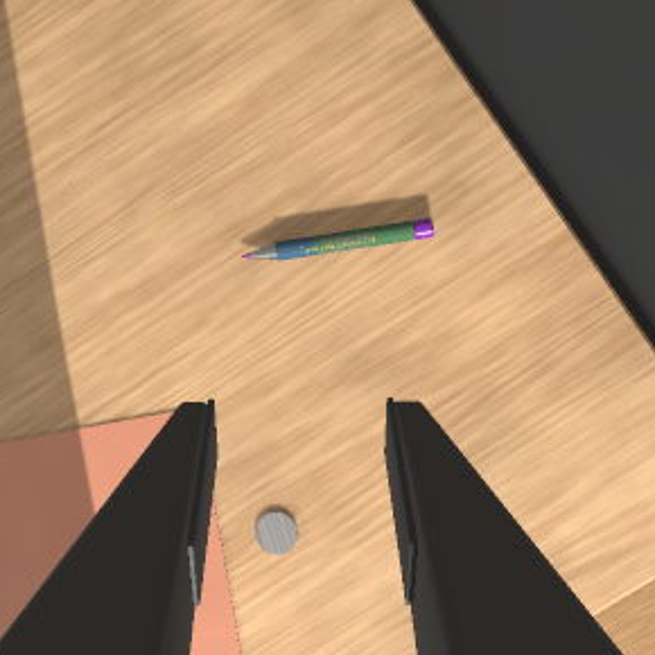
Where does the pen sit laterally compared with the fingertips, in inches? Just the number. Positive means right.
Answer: 1.0
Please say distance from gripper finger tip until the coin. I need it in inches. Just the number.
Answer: 11.8
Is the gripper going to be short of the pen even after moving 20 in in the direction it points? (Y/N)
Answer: N
